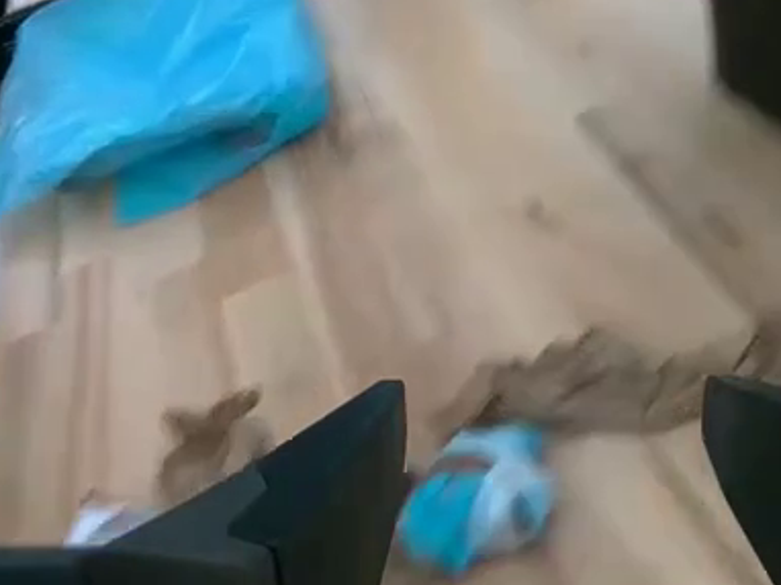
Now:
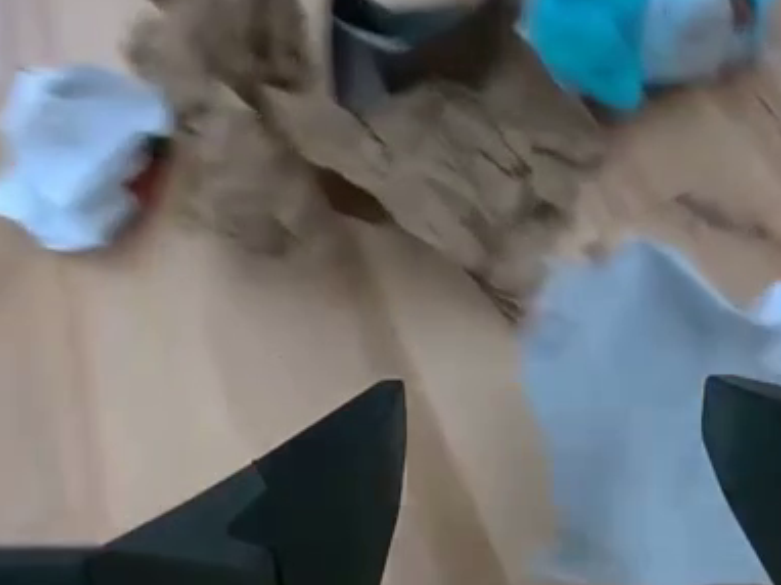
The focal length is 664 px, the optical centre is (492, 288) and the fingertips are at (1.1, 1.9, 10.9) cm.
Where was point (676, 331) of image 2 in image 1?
out of view
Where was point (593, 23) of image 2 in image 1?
[436, 531]
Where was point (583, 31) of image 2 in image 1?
[431, 536]
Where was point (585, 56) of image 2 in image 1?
[433, 548]
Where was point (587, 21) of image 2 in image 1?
[433, 531]
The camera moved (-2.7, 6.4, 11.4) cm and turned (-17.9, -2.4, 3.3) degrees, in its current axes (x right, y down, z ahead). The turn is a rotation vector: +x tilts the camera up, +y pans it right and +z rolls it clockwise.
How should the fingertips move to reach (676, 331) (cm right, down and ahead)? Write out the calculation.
Same point in image 1: out of view, so can't triangulate
Depth by eye ~ 13.3 cm
Right of the camera = (x - centre x) * depth / focal length = (676 - 492) * 13.3 / 664 = 3.7 cm
Down from the camera = (y - centre y) * depth / focal length = (331 - 288) * 13.3 / 664 = 0.9 cm
From the fingertips = (right, down, depth) - fingertips = (3.7, 0.9, 13.3) - (1.1, 1.9, 10.9) = (2.6, -1.0, 2.4) cm
Is that point where the fingertips would close? no
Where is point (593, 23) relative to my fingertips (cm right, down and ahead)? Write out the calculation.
Same point in image 1: (436, 531)
Lens distortion: small
Corrected for the turn = (436, 531) rotated by (17.9, 2.4, -3.3) degrees = (474, 315)
Disparity in y = 315 - 23 = 292 px
Pixels from centre = 315 - 288 = 27 px
Depth = (focal length * move down - pixels from centre * move ahead) / disparity = (664 * 6.4 - 27 * 11.4) / 292 = (4249.6 - 307.8) / 292 = 3941.8 / 292 = 13.5 cm
Right of the camera = (x - centre x) * depth / focal length = (593 - 492) * 13.5 / 664 = 2.1 cm
Down from the camera = (y - centre y) * depth / focal length = (23 - 288) * 13.5 / 664 = -5.4 cm
From the fingertips = (right, down, depth) - fingertips = (2.1, -5.4, 13.5) - (1.1, 1.9, 10.9) = (1.0, -7.3, 2.6) cm
Is that point where the fingertips would close? no
